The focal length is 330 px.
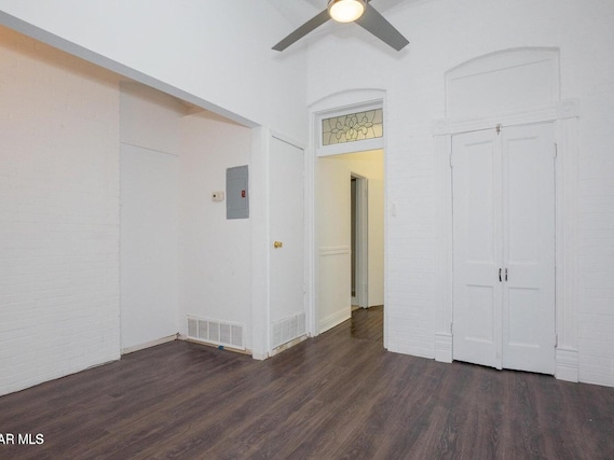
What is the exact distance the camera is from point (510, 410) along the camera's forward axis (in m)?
2.47

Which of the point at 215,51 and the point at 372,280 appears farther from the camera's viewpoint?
the point at 372,280

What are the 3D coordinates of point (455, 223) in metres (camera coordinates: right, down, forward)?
(1.60, -0.07, 3.49)

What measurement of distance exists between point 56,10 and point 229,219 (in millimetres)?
2406

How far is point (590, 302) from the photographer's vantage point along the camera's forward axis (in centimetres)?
290

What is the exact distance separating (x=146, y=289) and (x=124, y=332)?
0.52m

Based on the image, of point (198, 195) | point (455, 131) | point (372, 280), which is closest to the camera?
point (455, 131)

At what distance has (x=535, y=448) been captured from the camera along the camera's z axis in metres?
2.03

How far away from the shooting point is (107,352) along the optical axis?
11.4 feet

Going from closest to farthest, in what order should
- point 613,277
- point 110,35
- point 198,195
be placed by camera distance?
point 110,35 → point 613,277 → point 198,195

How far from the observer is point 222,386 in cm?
295

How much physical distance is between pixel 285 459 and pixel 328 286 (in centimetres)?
289

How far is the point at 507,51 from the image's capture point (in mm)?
3250

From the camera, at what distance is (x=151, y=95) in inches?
162

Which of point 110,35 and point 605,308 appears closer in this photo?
point 110,35

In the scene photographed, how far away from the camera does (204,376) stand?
3.16 m

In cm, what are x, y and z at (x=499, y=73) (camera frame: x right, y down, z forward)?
(197, -160, 331)

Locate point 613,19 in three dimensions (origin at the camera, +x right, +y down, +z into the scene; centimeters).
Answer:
(269, -185, 282)

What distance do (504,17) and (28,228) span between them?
4893mm

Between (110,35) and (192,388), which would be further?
(192,388)

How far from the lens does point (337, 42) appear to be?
13.7 feet

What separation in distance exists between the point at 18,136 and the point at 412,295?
160 inches

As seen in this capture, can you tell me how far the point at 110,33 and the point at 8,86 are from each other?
54.8 inches
